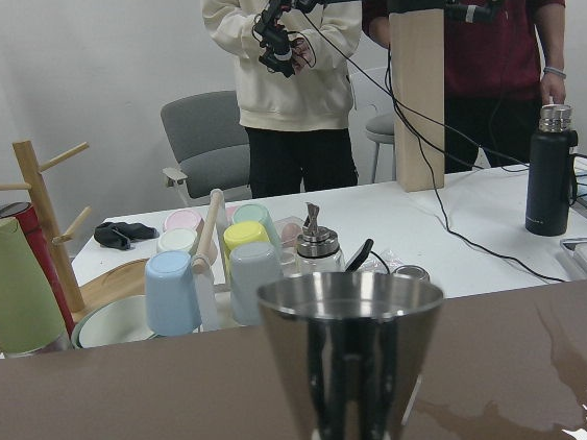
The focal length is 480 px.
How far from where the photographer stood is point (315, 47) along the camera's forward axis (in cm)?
135.6

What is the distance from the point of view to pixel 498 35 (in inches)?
52.92

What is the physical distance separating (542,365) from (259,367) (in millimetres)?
260

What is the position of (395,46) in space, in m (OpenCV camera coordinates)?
(0.219, -0.372, 1.026)

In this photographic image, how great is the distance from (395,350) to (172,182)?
73.17 inches

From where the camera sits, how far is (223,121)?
2055 mm

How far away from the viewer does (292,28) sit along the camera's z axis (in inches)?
54.67

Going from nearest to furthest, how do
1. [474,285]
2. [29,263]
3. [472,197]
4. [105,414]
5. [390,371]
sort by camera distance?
1. [390,371]
2. [105,414]
3. [29,263]
4. [474,285]
5. [472,197]

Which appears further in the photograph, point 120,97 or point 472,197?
point 120,97

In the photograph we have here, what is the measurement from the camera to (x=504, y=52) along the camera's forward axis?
1.357 m

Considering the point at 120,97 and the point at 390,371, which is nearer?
the point at 390,371

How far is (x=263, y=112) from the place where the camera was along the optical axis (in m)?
1.571

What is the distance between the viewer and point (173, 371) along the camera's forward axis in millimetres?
480

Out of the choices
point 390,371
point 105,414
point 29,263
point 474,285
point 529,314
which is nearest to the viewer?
point 390,371

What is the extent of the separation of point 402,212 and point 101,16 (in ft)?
5.612

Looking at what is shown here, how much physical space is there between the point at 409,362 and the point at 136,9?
2.245 meters

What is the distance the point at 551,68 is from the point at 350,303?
1406 mm

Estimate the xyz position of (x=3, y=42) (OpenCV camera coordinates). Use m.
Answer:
(-1.223, -0.751, 2.065)

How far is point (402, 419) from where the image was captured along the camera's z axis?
18.3 cm

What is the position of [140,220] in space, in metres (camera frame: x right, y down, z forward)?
(-0.358, 0.001, 1.149)

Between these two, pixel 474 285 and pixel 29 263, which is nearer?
pixel 29 263

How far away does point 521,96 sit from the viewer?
1404 millimetres

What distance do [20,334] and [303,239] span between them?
0.342 m
